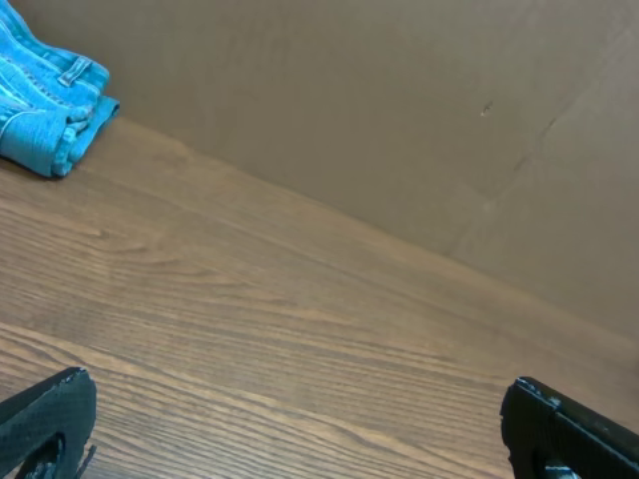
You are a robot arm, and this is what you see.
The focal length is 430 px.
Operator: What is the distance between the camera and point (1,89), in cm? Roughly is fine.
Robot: 39 centimetres
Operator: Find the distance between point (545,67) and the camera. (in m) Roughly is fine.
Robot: 0.56 metres
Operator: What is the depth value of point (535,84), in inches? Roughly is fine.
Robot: 22 inches
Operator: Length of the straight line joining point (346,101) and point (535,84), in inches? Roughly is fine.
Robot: 10 inches
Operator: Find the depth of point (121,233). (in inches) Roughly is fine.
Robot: 15 inches
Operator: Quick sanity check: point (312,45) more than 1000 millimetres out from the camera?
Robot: no
